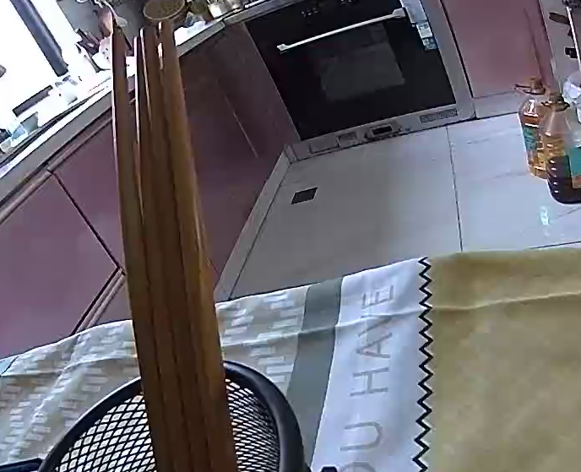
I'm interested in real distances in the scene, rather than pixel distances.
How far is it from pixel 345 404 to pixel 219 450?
4.68 inches

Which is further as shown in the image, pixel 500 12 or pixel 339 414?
pixel 500 12

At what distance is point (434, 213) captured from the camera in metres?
1.740

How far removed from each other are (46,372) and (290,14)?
83.44 inches

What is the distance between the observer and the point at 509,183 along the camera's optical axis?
5.670 ft

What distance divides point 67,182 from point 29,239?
0.676 ft

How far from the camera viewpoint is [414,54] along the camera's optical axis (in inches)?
84.84

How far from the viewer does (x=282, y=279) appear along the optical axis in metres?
1.737

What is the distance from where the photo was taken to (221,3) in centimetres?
245.5

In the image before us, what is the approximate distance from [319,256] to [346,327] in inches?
59.04

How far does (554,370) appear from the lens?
0.205 meters

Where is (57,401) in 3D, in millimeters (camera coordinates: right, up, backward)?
(-165, -112, -327)

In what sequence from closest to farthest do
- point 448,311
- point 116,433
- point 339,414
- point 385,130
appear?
1. point 116,433
2. point 339,414
3. point 448,311
4. point 385,130

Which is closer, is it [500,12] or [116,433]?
[116,433]

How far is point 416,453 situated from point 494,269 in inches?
4.54

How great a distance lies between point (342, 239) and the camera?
1817mm

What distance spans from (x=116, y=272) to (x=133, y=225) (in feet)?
3.882

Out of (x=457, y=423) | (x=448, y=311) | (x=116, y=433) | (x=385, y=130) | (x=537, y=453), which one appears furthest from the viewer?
(x=385, y=130)

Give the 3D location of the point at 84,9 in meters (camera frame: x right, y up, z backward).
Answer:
(-0.924, 1.139, -2.192)

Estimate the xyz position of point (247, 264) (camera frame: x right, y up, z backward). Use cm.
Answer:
(-15.9, -10.6, -191.0)

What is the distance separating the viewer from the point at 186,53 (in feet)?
6.298

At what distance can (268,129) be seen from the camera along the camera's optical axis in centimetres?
244.5

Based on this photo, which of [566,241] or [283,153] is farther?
[283,153]
